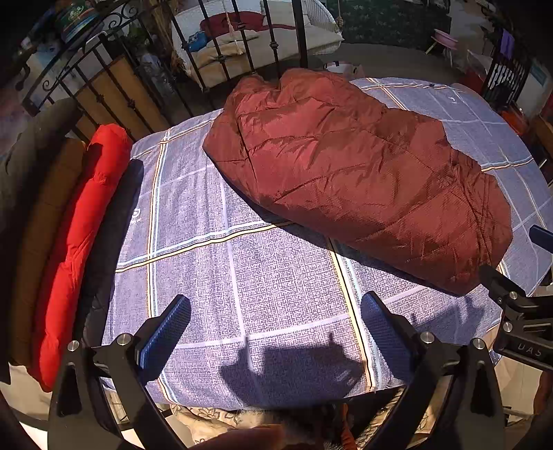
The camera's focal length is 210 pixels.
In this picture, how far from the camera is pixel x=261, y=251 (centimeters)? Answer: 30.6 centimeters
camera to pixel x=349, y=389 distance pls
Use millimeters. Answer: 210 millimeters
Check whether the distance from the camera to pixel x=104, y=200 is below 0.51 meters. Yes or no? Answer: yes
